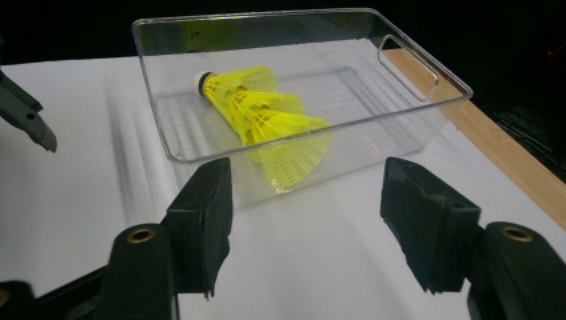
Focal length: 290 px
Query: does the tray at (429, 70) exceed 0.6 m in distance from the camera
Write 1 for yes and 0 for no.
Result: 0
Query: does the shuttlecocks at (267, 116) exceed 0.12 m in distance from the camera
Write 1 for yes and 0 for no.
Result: 1
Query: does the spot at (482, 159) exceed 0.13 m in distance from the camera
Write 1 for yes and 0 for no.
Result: 1
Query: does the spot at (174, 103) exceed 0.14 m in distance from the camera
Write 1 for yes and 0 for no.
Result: 1
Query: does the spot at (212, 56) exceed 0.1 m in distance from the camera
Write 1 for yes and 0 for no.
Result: 1
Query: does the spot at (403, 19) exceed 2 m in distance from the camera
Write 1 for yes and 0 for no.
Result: 0
